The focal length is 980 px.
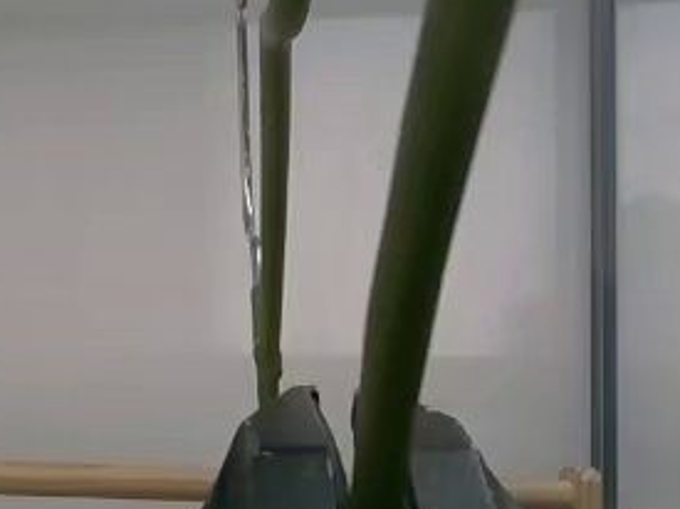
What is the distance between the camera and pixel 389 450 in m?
0.072

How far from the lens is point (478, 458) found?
0.257ft

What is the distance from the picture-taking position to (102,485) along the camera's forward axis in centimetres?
73.9

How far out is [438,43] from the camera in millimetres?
63

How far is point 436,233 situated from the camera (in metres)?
0.065

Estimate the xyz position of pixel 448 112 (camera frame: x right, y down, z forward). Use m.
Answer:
(0.007, -0.009, 0.062)

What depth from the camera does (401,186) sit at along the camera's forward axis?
64 millimetres

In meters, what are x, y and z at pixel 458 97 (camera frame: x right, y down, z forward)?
(0.007, -0.009, 0.062)

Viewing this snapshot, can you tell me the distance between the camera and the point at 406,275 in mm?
67

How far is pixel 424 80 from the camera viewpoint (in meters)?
0.063

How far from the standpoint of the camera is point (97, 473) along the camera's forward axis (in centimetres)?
74.2
